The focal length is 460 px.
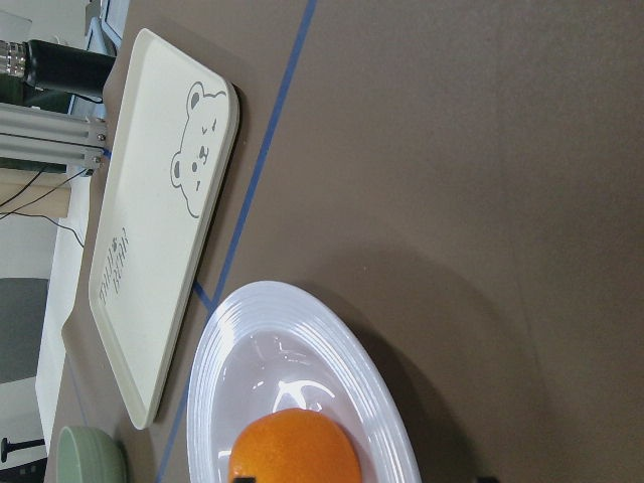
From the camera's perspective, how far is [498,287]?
19.5 cm

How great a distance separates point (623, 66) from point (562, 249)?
0.221ft

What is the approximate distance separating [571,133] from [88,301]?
695 mm

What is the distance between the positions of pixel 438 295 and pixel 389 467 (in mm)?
78

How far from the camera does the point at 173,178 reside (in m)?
0.46

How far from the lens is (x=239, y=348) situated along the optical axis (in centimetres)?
29.5

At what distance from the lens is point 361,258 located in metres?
0.26

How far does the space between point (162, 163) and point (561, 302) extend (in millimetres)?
410

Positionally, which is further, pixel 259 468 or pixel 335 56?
pixel 335 56

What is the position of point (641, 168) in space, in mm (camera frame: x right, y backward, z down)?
(109, -157, -24)

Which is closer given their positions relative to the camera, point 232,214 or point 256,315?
point 256,315

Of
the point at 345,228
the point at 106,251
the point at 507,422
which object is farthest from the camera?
the point at 106,251

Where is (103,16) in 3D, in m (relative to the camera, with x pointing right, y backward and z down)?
(-0.452, -0.955, -0.461)

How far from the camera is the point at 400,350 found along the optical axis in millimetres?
234

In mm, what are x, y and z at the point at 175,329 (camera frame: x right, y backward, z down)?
(-134, -425, 82)

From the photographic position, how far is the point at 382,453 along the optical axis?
187mm

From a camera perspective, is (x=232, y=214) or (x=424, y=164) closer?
(x=424, y=164)

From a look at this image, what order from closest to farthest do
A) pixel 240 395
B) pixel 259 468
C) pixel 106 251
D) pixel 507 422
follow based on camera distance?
pixel 507 422 < pixel 259 468 < pixel 240 395 < pixel 106 251

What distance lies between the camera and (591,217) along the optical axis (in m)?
0.17

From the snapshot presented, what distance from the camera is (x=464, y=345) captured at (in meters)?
0.21

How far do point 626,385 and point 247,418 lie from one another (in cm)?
22.2

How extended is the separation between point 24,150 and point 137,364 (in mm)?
312

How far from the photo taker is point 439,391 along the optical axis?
0.22 metres
